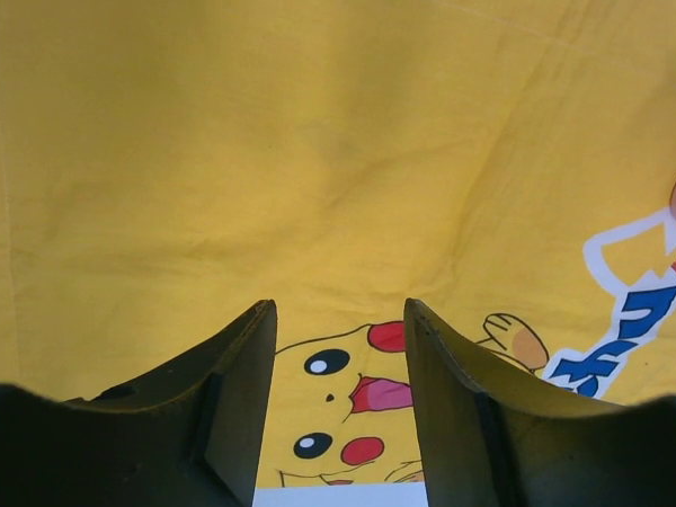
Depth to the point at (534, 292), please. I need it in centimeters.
I'd say 28.0 centimeters.
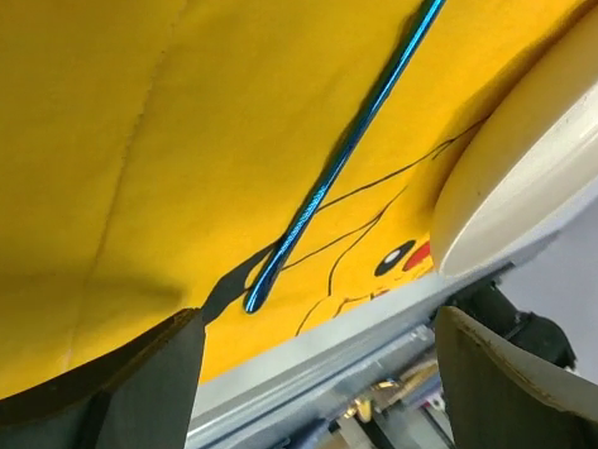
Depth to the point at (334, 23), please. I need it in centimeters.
I'd say 10.0 centimeters.
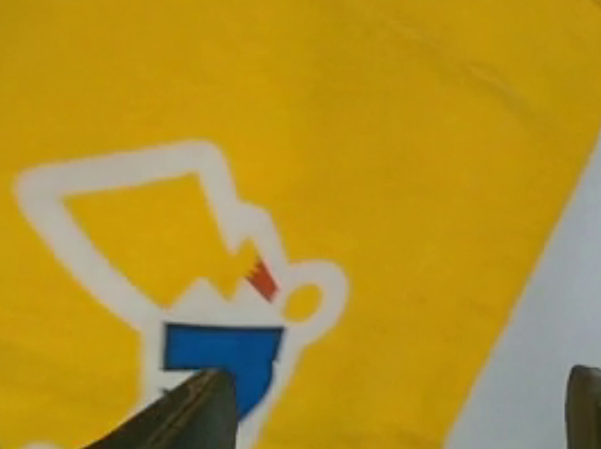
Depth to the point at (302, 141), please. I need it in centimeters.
I'd say 30.6 centimeters.
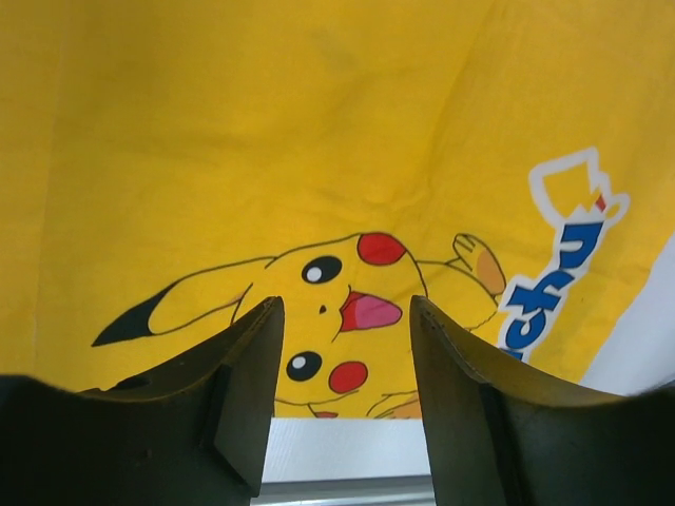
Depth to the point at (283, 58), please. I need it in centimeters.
I'd say 22.8 centimeters.
